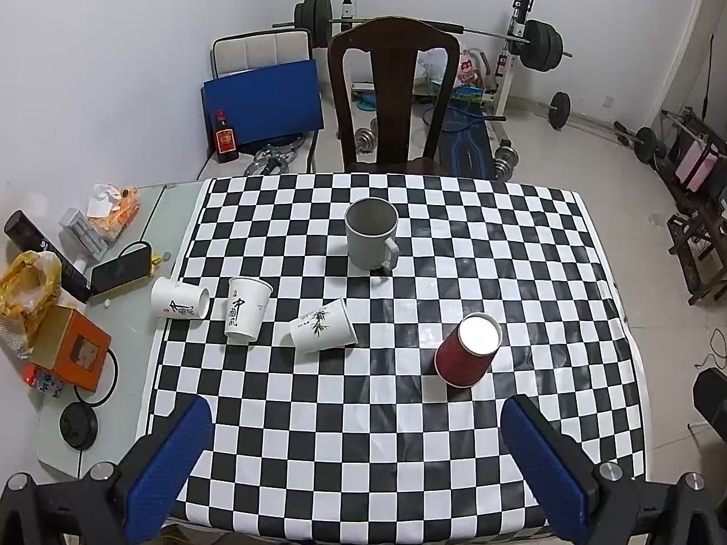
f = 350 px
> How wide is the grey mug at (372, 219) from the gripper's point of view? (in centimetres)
7.9 centimetres or so.
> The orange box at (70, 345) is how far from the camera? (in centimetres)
46.0 centimetres or so.
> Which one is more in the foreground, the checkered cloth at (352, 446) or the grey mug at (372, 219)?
The checkered cloth is nearer the lens.
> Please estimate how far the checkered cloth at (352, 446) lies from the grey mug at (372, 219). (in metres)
That's roughly 0.381 metres.
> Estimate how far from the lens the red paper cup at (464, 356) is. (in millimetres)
Somewhere near 462 millimetres.
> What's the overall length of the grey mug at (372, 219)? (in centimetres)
I make the grey mug at (372, 219) about 12.8 centimetres.
